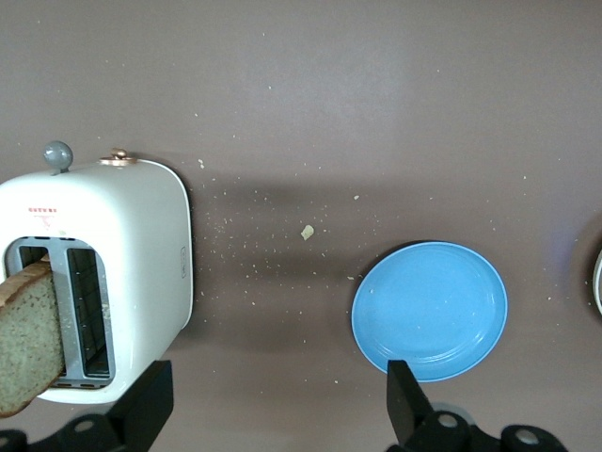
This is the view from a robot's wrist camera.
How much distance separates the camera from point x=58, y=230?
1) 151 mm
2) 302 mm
2)
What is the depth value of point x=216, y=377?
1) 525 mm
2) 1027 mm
1)
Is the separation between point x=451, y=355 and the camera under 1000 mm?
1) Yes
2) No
1)
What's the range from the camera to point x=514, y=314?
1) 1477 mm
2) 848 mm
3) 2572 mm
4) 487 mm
4)
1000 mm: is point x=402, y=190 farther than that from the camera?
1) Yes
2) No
2)
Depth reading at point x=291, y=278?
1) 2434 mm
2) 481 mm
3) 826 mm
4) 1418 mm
2)
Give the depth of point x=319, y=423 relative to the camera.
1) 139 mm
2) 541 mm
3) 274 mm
2)
